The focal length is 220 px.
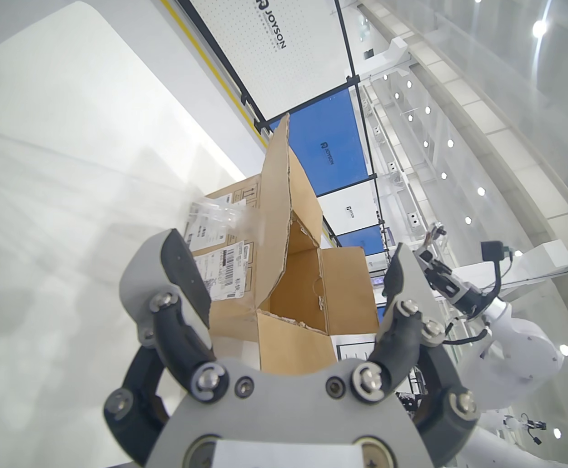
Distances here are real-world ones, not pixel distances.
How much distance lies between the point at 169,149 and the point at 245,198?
18.7 centimetres

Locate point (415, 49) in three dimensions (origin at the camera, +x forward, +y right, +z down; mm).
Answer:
(5062, 3308, -4693)

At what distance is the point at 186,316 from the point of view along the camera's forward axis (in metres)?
0.08

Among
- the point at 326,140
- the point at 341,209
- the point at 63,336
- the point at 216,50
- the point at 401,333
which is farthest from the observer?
the point at 341,209

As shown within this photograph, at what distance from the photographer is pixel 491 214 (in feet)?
14.42

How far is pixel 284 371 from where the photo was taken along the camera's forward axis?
0.26 metres

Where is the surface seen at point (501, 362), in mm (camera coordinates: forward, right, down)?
(326, 371, 221)

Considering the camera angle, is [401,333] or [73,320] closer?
[401,333]

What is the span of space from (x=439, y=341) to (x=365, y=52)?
7640mm

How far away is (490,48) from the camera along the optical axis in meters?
3.52

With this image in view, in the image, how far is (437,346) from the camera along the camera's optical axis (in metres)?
0.07

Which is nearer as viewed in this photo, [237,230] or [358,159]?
[237,230]

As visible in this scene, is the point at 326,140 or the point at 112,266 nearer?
the point at 112,266

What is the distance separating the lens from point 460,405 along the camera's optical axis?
0.06 m

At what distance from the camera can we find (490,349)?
349 millimetres

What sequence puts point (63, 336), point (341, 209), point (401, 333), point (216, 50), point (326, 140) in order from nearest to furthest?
point (401, 333), point (63, 336), point (216, 50), point (326, 140), point (341, 209)

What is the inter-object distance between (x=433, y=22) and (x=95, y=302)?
7705mm

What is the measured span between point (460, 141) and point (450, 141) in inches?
13.58

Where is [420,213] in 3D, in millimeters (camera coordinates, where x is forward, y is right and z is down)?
(5829, 3761, -580)

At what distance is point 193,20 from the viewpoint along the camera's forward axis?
166.0 centimetres

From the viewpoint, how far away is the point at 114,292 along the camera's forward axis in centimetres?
26.3

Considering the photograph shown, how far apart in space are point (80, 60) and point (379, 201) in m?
3.59

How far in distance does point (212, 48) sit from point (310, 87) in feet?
3.12
